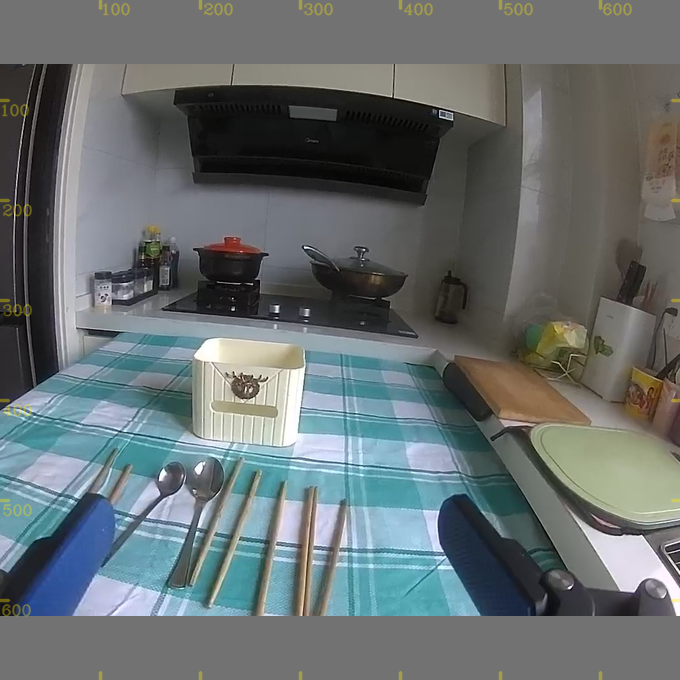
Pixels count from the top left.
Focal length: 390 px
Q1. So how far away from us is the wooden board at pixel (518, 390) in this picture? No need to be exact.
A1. about 0.73m

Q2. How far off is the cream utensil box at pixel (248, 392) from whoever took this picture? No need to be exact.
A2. about 0.53m

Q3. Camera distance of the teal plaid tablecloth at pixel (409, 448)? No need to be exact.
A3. about 0.62m

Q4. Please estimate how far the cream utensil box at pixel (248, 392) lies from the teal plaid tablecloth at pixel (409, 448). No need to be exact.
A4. about 0.28m

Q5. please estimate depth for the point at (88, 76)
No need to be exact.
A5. about 0.76m

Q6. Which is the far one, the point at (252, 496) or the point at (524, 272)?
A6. the point at (524, 272)

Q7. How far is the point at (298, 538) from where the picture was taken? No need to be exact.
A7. about 0.38m

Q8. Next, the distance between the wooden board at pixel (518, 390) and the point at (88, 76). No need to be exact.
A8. about 1.35m

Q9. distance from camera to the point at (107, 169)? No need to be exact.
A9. about 1.01m

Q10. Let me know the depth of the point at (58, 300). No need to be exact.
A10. about 0.88m

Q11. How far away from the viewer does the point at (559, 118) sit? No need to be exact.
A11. about 0.96m

